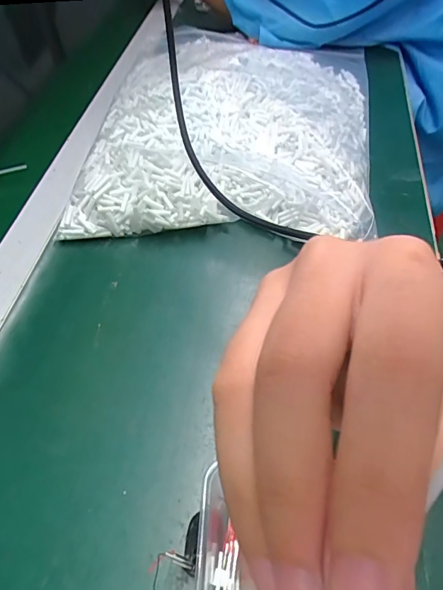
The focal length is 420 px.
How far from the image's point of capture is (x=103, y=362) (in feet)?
1.18

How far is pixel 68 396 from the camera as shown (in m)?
0.34

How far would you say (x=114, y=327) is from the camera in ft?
1.25

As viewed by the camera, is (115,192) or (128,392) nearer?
(128,392)

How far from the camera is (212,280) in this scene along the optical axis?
416mm

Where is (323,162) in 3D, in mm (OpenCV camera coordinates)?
(109, -142, 455)

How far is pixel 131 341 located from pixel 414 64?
54.8 centimetres

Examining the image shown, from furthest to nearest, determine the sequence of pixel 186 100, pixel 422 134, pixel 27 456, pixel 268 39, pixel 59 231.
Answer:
pixel 422 134, pixel 268 39, pixel 186 100, pixel 59 231, pixel 27 456

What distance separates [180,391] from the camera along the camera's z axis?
34.2 centimetres

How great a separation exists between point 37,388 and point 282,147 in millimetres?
349

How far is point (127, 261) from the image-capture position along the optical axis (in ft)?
1.40

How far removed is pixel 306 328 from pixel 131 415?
0.887 feet

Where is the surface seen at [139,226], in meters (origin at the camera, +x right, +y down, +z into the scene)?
(-0.084, -0.070, 0.435)

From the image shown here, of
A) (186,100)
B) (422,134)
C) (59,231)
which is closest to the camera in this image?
(59,231)

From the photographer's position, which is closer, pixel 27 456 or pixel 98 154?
pixel 27 456

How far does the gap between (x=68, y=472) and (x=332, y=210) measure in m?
0.33

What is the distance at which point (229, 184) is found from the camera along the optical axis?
1.517ft

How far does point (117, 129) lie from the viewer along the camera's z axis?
479 mm

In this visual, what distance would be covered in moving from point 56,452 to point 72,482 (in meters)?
0.03

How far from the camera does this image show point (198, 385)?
0.34 meters

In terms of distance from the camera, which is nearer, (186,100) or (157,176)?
(157,176)

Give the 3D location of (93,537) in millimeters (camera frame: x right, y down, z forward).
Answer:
(-85, 161, 281)

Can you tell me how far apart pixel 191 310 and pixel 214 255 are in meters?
0.07
